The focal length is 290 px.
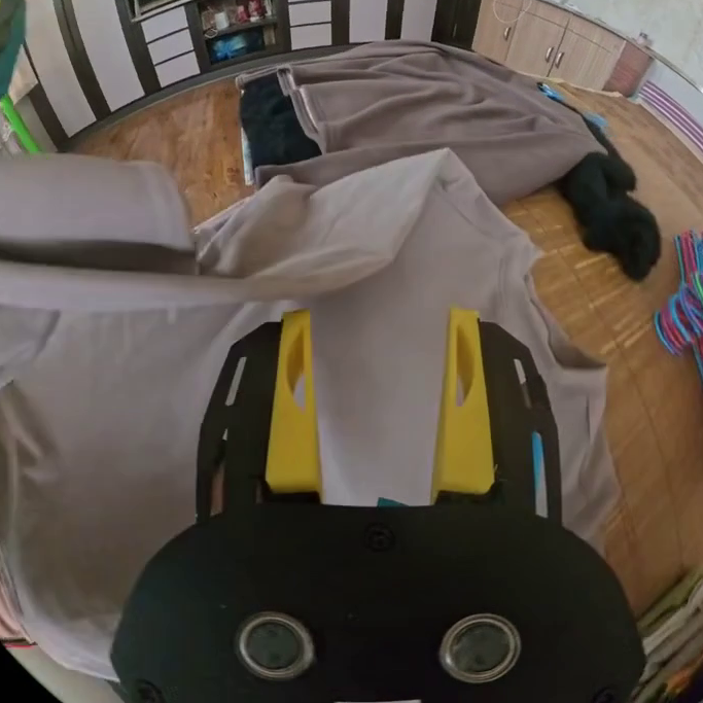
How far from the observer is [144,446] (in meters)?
0.250

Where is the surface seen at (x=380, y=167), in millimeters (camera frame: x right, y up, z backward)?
(34, 239, -324)

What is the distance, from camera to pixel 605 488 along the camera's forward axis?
23.3cm

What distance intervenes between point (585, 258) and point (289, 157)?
1.694 ft

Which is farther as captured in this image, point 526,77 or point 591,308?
point 526,77

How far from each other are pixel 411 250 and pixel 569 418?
269 millimetres

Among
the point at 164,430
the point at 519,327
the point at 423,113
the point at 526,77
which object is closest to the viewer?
the point at 164,430

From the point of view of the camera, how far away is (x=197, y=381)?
0.923 feet

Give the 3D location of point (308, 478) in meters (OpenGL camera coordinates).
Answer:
(-0.011, -0.030, -0.066)

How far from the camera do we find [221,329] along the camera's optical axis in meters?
0.298

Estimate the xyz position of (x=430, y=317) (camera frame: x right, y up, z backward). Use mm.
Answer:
(87, 37, -306)

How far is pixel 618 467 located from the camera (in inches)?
10.07

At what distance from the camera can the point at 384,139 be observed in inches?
15.26

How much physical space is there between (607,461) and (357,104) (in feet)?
2.335

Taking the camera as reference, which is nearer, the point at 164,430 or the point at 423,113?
the point at 164,430

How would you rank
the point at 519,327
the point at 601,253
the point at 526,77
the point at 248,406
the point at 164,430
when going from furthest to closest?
the point at 526,77, the point at 601,253, the point at 519,327, the point at 164,430, the point at 248,406

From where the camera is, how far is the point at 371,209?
1.043 ft

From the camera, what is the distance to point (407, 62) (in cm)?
49.2

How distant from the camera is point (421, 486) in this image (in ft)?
0.854

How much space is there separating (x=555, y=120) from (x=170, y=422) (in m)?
0.911

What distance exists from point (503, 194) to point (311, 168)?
300 millimetres

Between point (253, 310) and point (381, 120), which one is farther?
point (381, 120)

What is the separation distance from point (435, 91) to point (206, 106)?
98.18 inches
